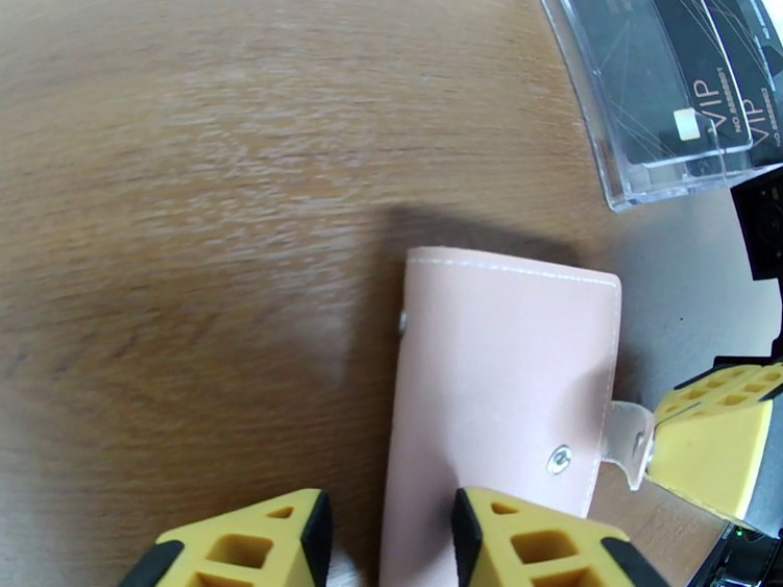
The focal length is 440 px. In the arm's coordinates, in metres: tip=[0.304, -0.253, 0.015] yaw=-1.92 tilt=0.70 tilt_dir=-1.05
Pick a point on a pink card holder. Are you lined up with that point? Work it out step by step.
Pink card holder: pixel (502, 391)
Spot straight below the gripper: (410, 497)
Offset right in the picture ≈ 0.019 m
Offset up in the picture ≈ 0.024 m
Picture right, in the arm's axes = (cos(yaw), sin(yaw)) = (cos(-1.92), sin(-1.92)) = (-0.342, -0.940)
Picture up, in the arm's axes = (-sin(yaw), cos(yaw)) = (0.940, -0.342)
Move = offset right × picture right + offset up × picture up = 0.019 × (-0.342, -0.940) + 0.024 × (0.940, -0.342) = (0.016, -0.026) m
Target = tip + move = (0.304, -0.253) + (0.016, -0.026) = (0.320, -0.279) m
Distance to move = √(0.016² + (-0.026)²) = 0.031 m
Lined up (within 0.02 m)? 0.031 ≥ 0.02, so no
